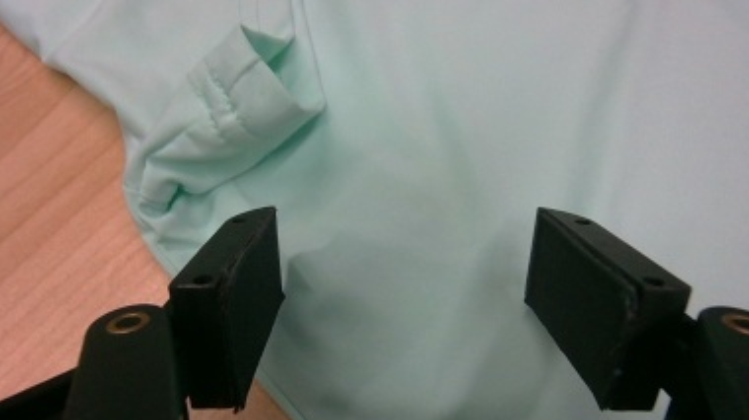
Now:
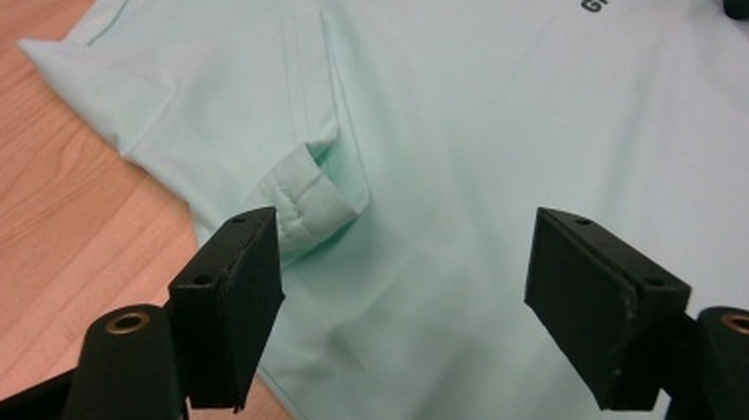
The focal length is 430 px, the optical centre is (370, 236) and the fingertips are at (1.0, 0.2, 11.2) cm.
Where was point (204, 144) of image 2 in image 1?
[138, 50]
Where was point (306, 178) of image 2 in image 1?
[240, 63]
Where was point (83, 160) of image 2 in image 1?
[1, 70]
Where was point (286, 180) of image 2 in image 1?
[218, 67]
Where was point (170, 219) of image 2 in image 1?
[100, 133]
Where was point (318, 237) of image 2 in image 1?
[265, 142]
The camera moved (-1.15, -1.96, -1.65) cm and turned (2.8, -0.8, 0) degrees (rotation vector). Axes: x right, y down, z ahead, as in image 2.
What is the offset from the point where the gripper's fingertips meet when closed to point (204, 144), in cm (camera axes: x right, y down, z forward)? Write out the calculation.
Same point in image 1: (138, 50)
Lens distortion: small
With the camera's turn undone = (138, 50) rotated by (-2.8, 0.8, 0) degrees = (150, 76)
Parallax in y = 76 - 144 = -68 px
Pixels from centre = 76 - 236 = -160 px
Depth = (focal length * move down - pixels from centre * move ahead) / parallax = (430 * (-1.96) - (-160) * (-1.65)) / (-68) = (-842.8 - 264) / (-68) = -1106.8 / (-68) = 16.3 cm
Right of the camera = (x - centre x) * depth / focal length = (204 - 370) * 16.3 / 430 = -6.3 cm
Down from the camera = (y - centre y) * depth / focal length = (144 - 236) * 16.3 / 430 = -3.5 cm
Offset = (right, down, depth) - fingertips = (-6.3, -3.5, 16.3) - (1.0, 0.2, 11.2) = (-7.3, -3.7, 5.1) cm
Is that point where the fingertips would close? no
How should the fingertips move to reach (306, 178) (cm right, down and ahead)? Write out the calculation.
Same point in image 1: (240, 63)
Lens distortion: small
With the camera's turn undone = (240, 63) rotated by (-2.8, 0.8, 0) degrees = (249, 88)
Parallax in y = 88 - 178 = -90 px
Pixels from centre = 88 - 236 = -148 px
Depth = (focal length * move down - pixels from centre * move ahead) / parallax = (430 * (-1.96) - (-148) * (-1.65)) / (-90) = (-842.8 - 244.2) / (-90) = -1087 / (-90) = 12.1 cm
Right of the camera = (x - centre x) * depth / focal length = (306 - 370) * 12.1 / 430 = -1.8 cm
Down from the camera = (y - centre y) * depth / focal length = (178 - 236) * 12.1 / 430 = -1.6 cm
Offset = (right, down, depth) - fingertips = (-1.8, -1.6, 12.1) - (1.0, 0.2, 11.2) = (-2.8, -1.8, 0.9) cm
Is that point where the fingertips would close? maybe
